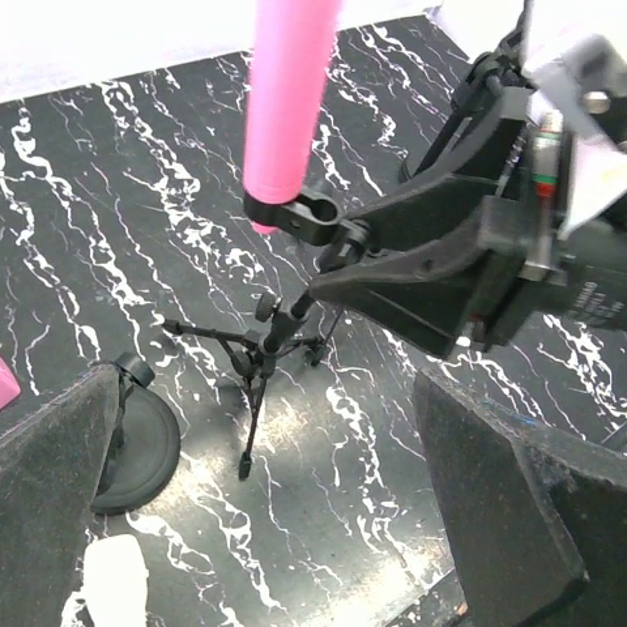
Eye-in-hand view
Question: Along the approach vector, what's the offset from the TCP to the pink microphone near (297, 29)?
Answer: Roughly 11.7 cm

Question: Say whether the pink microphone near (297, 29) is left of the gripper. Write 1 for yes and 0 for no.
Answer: 0

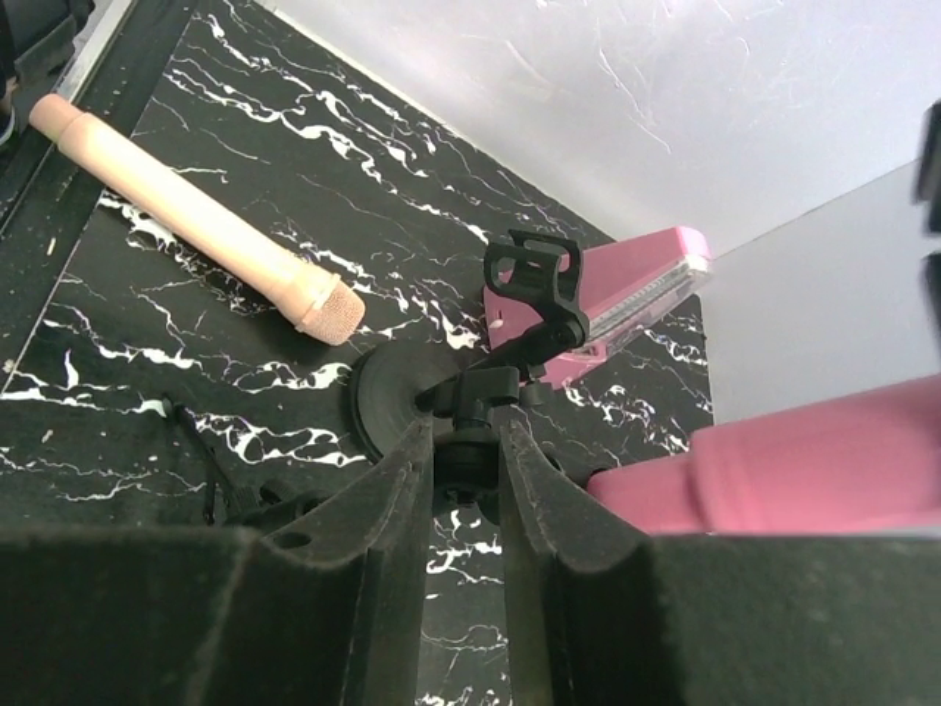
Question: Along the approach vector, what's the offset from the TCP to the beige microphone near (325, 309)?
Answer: Roughly 20.5 cm

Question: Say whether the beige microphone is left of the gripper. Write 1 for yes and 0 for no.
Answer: 1

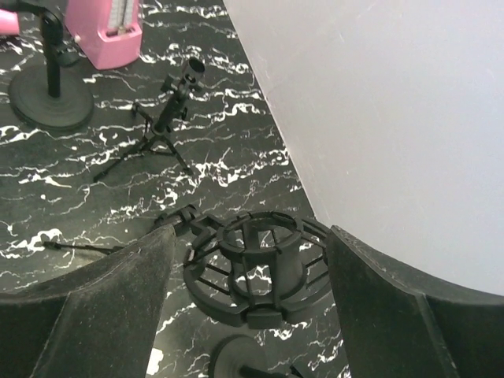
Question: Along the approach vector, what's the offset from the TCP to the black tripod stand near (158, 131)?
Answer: Roughly 29.3 cm

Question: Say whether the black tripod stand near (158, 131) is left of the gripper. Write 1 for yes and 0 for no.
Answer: 1

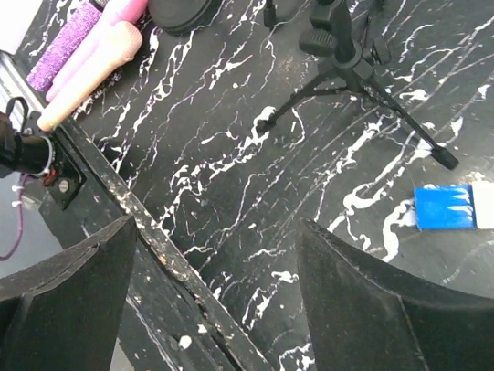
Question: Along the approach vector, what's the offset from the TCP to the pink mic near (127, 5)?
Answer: Roughly 41.1 cm

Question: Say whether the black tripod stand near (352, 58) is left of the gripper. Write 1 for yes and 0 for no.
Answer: 0

